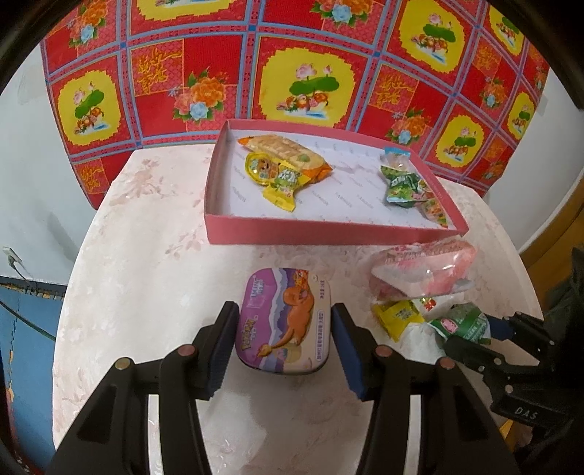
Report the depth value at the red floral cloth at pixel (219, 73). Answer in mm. 188 mm or so.
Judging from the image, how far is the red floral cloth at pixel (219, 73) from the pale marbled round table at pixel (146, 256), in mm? I get 210 mm.
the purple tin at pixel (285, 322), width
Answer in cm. roughly 5 cm
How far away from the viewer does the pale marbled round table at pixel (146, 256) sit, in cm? 15 cm or so.
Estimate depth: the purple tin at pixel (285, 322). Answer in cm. The camera is 11 cm from the purple tin at pixel (285, 322).
